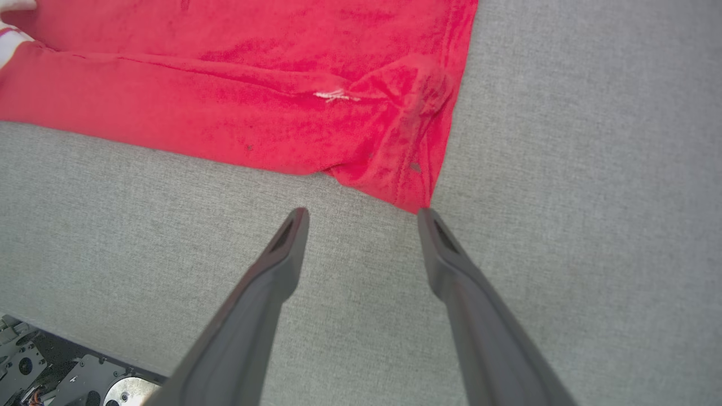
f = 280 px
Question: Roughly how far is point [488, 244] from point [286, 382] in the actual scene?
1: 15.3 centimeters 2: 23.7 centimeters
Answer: 1

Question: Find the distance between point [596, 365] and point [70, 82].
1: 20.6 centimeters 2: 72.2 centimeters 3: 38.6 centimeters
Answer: 3

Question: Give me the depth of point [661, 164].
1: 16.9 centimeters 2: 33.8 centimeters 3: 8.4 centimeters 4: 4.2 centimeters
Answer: 1

